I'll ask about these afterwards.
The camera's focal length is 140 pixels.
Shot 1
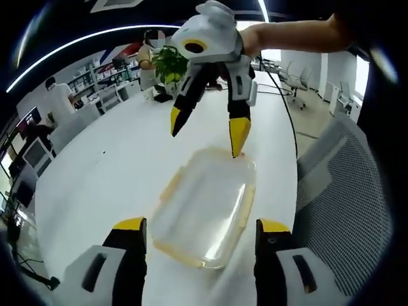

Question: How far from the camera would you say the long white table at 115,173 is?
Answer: 31.9 cm

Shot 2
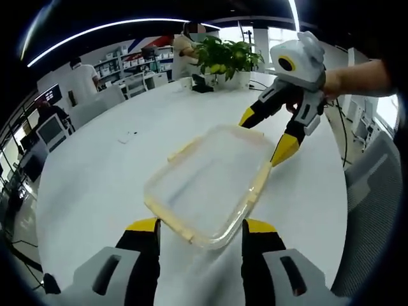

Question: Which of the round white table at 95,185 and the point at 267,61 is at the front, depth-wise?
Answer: the round white table at 95,185

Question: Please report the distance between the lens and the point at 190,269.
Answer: 12.2 cm

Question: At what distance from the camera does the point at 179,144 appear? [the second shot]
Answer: 31.5 cm

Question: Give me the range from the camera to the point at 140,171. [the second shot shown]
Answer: 25.7 cm

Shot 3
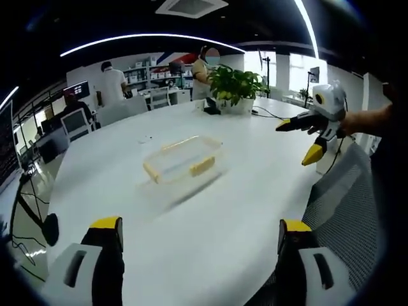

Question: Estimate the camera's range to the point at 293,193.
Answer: 25.8 cm

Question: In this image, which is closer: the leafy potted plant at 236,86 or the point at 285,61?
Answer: the leafy potted plant at 236,86

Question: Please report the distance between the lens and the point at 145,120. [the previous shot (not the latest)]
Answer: 45.2 cm

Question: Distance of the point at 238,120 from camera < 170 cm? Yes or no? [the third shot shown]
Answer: yes

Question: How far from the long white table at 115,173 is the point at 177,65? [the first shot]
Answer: 59.9 cm

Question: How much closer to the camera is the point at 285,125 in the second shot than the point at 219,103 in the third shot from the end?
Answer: 21.0 cm

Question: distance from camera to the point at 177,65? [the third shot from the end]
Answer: 58.1 cm

